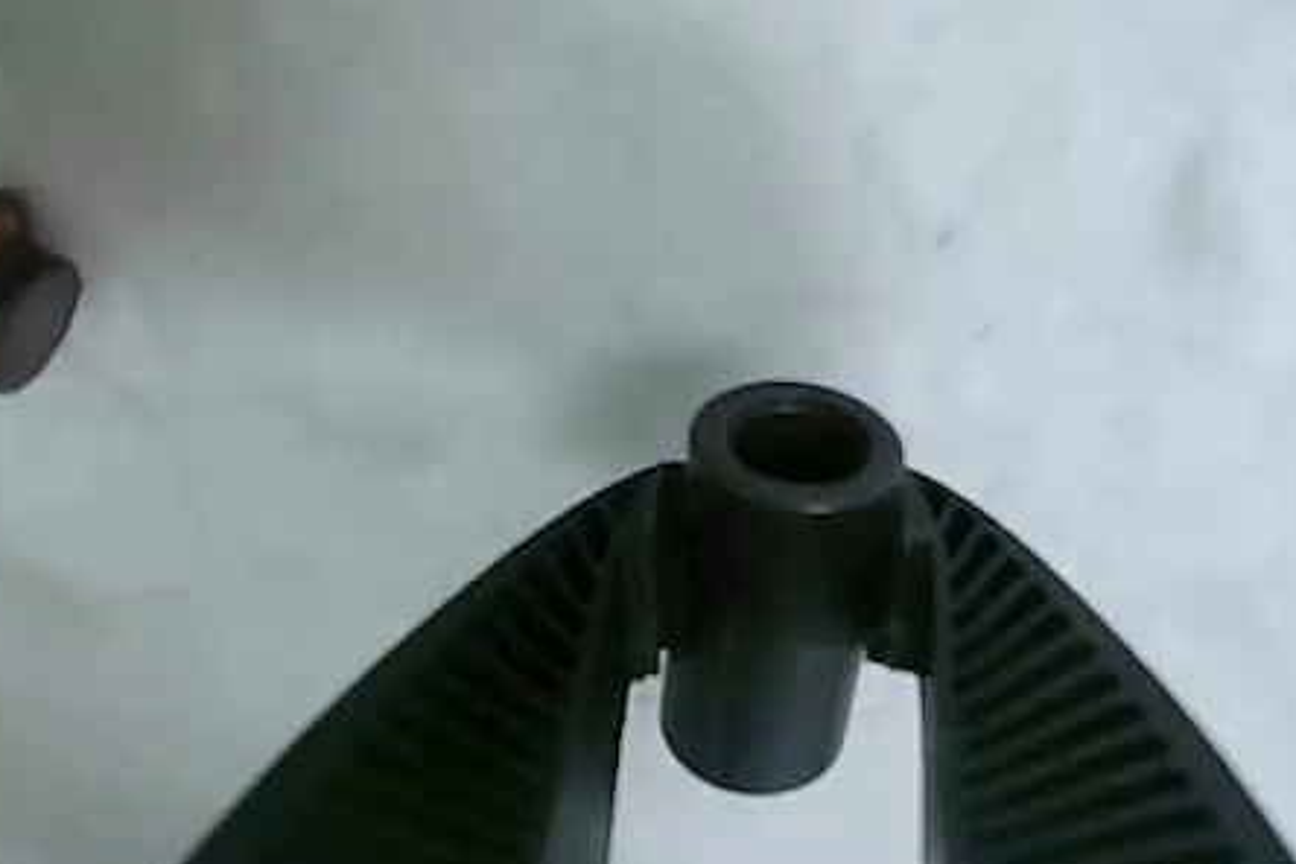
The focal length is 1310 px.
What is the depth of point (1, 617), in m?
0.154
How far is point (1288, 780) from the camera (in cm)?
16.6
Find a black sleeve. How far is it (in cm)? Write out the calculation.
Pixel: (772, 681)
Edges: (798, 383), (798, 789)
Apparent size = 789 − 383 = 406 px
Physical size ≈ 4.1 cm
Distance from the camera = focal length × physical size / apparent size = 1310 × 4.1 / 406 = 13.2 cm
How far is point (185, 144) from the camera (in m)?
0.118
